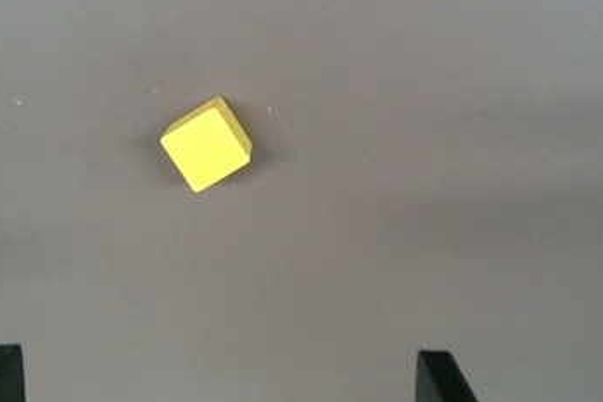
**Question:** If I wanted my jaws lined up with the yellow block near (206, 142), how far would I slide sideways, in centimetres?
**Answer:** 3.2 left

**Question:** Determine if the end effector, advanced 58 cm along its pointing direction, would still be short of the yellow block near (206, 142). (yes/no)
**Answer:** No.

